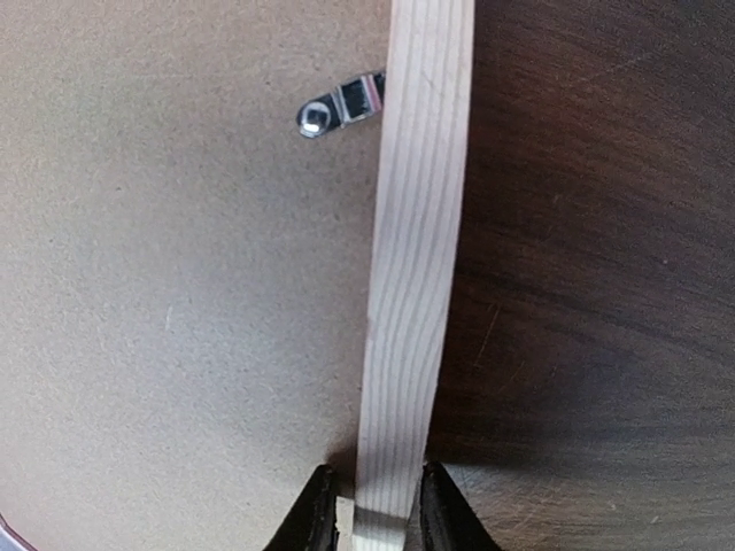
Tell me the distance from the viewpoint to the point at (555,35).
around 2.7 inches

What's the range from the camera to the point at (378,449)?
around 3.4 inches

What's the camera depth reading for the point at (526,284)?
around 3.3 inches

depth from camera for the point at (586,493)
around 3.7 inches

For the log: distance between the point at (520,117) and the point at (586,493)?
around 4.3 inches

